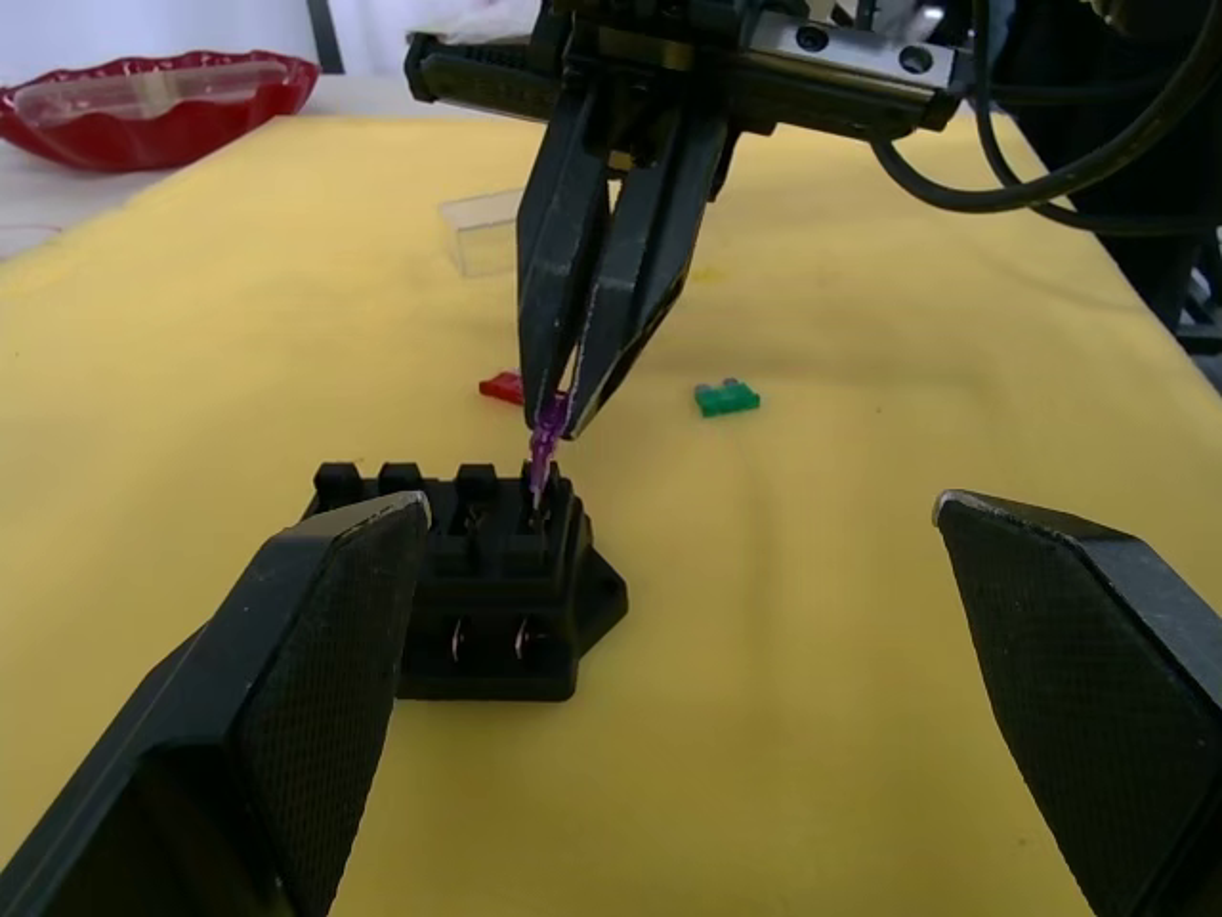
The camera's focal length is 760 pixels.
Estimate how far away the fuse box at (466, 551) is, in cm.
16.0
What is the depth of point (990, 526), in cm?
8.8
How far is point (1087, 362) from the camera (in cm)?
25.1
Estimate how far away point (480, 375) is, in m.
0.264
